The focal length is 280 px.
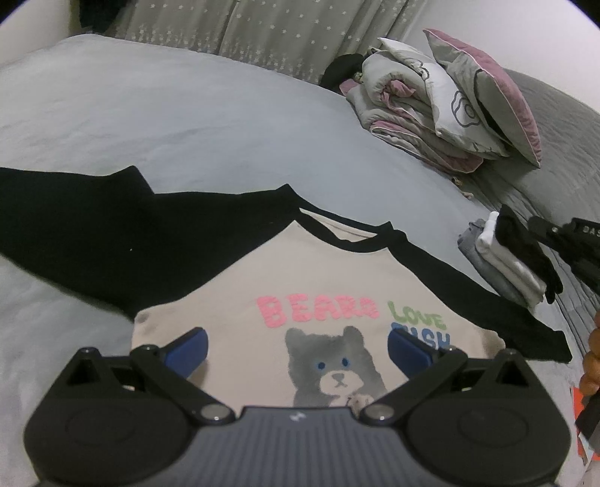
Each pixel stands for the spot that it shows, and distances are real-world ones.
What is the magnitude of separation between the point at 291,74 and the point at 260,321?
2.234 metres

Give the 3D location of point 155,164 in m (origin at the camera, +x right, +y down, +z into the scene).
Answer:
(-0.157, -0.110, 0.266)

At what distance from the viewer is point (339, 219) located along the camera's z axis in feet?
1.080

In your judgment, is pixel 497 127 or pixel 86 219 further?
pixel 497 127

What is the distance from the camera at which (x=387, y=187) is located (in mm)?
490

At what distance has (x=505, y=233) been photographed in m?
0.375

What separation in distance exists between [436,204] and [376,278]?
0.389 m

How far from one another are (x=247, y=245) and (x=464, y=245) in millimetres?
398

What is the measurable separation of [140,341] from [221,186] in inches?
7.56

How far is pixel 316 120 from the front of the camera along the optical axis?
64.4cm

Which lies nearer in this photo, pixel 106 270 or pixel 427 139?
pixel 106 270

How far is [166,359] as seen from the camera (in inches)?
3.49

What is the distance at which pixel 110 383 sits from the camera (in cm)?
6.1

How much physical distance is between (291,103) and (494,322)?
2.315 feet

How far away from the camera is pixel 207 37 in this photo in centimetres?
149.7

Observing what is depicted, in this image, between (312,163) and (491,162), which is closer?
(312,163)

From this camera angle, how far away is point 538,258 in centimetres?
34.4

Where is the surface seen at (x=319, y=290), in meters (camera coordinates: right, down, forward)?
(0.018, 0.022, 0.233)

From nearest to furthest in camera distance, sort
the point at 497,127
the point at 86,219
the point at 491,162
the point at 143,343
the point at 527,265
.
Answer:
the point at 143,343 < the point at 86,219 < the point at 527,265 < the point at 497,127 < the point at 491,162

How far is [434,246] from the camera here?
0.402 m

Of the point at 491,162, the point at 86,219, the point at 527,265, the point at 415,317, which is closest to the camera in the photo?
the point at 86,219

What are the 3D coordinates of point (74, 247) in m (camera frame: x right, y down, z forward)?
(-0.165, -0.012, 0.158)

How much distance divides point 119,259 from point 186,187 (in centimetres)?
11.7
